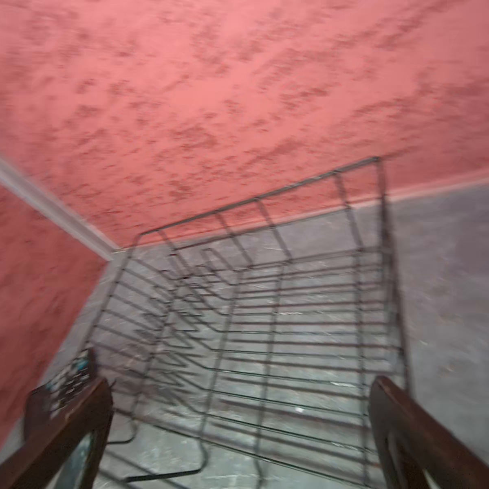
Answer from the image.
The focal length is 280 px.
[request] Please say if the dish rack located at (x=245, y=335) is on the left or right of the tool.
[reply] right
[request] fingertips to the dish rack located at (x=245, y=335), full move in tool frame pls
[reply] right 1.7 centimetres / down 22.2 centimetres / forward 24.6 centimetres
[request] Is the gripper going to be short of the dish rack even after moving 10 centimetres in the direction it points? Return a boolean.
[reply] true
